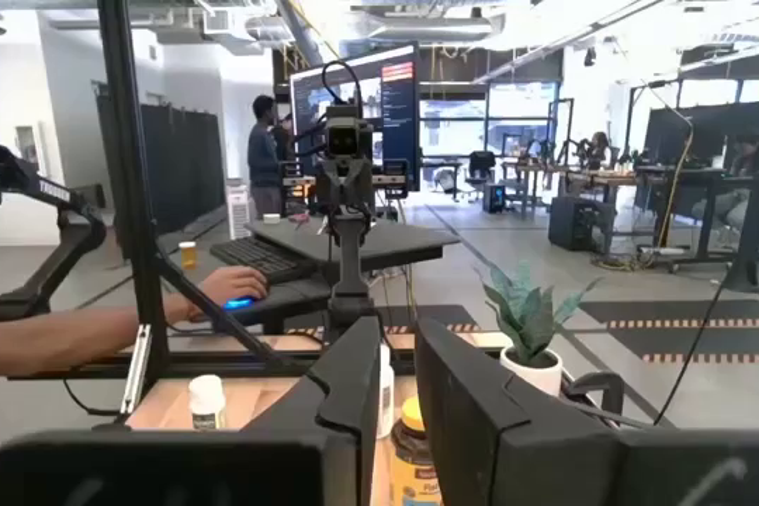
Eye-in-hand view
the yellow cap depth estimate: 49.9 centimeters
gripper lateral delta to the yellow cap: Right by 4.5 centimeters
